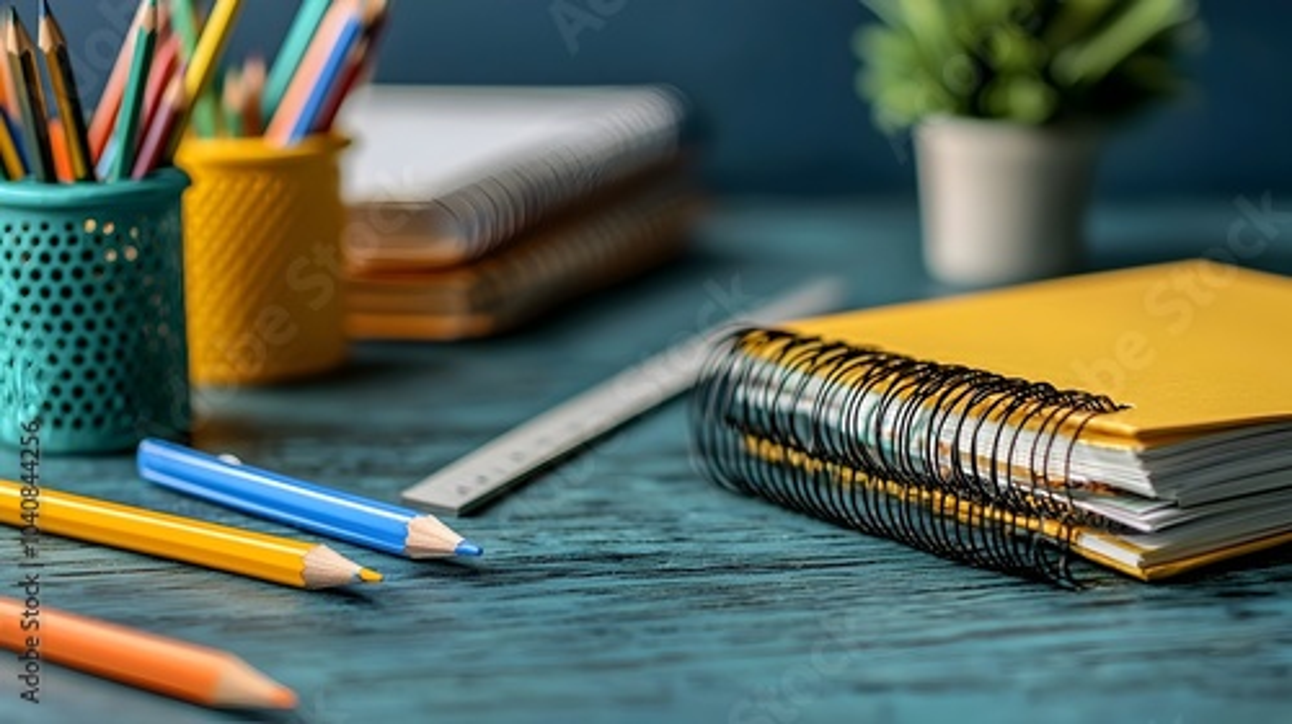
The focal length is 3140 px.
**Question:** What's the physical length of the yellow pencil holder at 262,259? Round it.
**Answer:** 3 inches

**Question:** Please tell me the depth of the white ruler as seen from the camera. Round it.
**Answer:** 40 inches

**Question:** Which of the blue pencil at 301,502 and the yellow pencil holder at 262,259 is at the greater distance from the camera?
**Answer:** the yellow pencil holder

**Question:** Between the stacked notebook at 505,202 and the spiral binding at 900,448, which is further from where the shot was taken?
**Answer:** the stacked notebook

